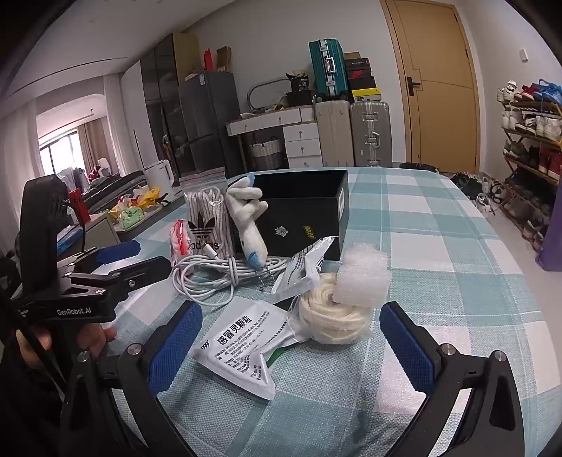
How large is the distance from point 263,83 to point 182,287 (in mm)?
2534

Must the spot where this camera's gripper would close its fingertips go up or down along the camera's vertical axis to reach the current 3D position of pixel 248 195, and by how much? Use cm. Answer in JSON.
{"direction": "up", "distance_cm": 8.4}

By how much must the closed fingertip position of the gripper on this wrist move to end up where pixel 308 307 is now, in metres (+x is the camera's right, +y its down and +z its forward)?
(0.011, 0.007, 0.015)

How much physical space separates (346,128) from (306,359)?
6.259 ft

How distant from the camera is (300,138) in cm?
184.6

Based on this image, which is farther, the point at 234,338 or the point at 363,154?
the point at 363,154

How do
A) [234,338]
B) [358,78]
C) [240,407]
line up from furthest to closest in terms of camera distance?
[358,78], [234,338], [240,407]

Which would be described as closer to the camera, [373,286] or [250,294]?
[373,286]

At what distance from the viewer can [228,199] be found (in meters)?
0.21

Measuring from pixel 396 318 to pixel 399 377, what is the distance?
0.07 metres

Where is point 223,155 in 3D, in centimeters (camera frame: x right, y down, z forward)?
(-75.1, -98.3, 216.4)

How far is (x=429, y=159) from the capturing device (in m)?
1.85

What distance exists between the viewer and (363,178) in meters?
0.49

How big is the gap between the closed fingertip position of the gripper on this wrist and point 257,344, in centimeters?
4.5

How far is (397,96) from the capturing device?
1.62 m

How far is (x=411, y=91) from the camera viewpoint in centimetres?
152.6

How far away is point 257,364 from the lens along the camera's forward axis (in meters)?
0.12

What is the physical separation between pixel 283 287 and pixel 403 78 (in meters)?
2.43

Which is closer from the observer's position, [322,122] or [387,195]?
[387,195]

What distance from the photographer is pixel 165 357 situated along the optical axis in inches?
2.57

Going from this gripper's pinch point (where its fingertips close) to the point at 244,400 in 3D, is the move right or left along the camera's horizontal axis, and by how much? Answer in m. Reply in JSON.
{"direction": "left", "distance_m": 0.033}

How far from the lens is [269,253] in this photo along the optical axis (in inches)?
10.25

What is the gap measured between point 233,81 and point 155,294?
9.122 ft

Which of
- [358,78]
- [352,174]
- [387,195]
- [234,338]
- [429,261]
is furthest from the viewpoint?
[358,78]

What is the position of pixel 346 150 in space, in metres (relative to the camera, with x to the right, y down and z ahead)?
(0.486, -0.843, 1.755)

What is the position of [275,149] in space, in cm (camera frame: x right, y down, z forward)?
(-16.5, -96.9, 204.7)

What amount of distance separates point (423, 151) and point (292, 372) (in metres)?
2.46
